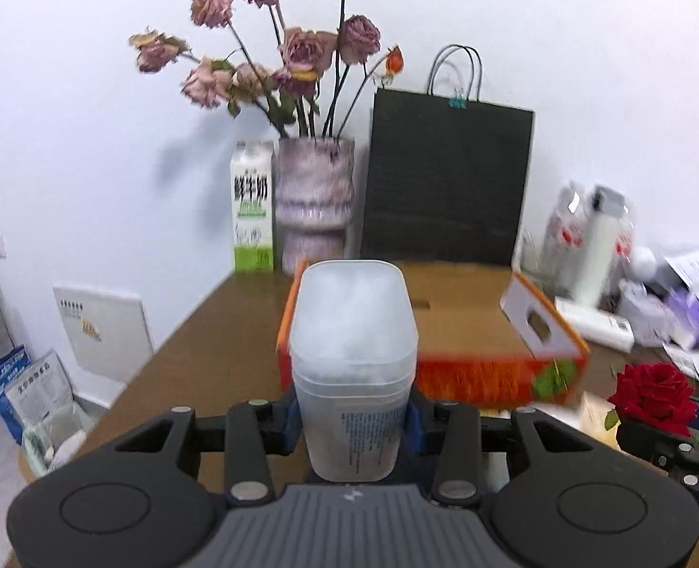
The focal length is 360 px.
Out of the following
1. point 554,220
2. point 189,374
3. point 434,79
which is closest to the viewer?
point 189,374

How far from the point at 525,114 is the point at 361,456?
0.537m

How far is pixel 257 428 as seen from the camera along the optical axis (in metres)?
0.086

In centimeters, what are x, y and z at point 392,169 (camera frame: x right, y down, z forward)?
(6.6, -17.9, 53.3)

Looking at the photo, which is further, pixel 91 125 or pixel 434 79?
pixel 91 125

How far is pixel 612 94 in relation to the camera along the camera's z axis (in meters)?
0.490

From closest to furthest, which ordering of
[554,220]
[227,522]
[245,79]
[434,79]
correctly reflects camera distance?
[227,522]
[245,79]
[434,79]
[554,220]

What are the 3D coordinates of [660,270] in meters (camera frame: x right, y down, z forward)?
(0.729, -0.043, 0.596)

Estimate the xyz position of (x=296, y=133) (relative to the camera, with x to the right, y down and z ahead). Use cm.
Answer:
(-8.7, -24.9, 54.6)

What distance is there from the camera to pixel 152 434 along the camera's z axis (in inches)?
3.13

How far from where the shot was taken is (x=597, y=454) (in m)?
0.059

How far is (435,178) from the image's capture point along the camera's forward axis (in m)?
0.530

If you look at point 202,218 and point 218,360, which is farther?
point 202,218

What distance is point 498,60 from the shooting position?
20.38 inches

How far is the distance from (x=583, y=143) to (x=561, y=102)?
9.3cm

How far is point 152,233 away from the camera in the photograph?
76.1cm

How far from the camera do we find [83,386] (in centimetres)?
106.6

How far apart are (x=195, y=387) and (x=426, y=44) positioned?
2.131ft

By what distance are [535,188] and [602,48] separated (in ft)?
1.167

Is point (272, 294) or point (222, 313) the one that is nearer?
point (222, 313)

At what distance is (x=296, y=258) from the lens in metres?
0.616

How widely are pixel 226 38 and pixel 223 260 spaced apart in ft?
1.594

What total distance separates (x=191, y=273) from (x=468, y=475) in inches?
32.91
